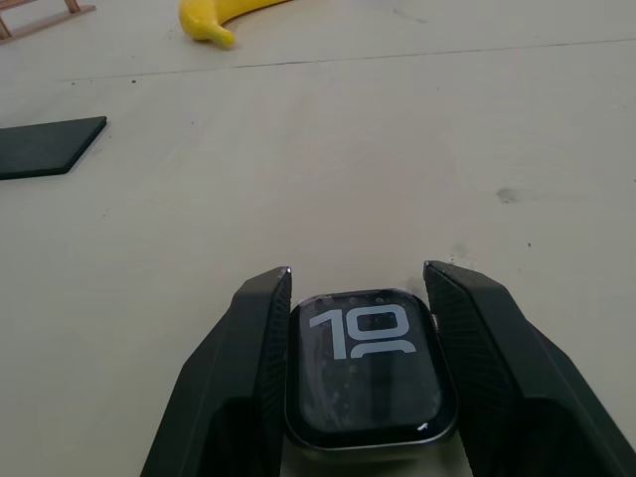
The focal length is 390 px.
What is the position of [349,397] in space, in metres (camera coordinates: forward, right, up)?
(0.077, 0.006, -0.032)

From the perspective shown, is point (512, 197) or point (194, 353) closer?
point (194, 353)

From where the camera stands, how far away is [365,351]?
84 millimetres

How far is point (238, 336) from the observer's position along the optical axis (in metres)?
0.07

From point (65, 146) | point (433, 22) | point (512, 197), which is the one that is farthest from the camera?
point (433, 22)

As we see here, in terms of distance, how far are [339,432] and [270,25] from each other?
1.069 ft

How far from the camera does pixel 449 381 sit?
7.9cm

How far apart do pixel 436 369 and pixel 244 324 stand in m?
0.04

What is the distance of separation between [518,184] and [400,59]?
132mm

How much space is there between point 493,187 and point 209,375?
4.71 inches

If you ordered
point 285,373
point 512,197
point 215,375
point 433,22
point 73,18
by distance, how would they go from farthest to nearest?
1. point 73,18
2. point 433,22
3. point 512,197
4. point 285,373
5. point 215,375

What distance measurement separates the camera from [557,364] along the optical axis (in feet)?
0.20

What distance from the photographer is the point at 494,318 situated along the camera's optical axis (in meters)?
0.07

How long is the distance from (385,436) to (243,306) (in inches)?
1.42

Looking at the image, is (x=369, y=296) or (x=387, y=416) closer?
(x=387, y=416)

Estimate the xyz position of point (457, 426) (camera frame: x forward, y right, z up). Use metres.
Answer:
(0.074, 0.027, -0.036)

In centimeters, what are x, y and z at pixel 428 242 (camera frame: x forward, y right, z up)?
(12.5, 3.5, -0.3)

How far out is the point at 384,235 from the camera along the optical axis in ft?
0.43

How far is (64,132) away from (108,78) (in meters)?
0.09

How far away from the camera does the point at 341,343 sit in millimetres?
87

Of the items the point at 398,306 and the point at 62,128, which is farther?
the point at 62,128

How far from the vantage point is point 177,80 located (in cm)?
25.4

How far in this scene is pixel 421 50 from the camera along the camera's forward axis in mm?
245
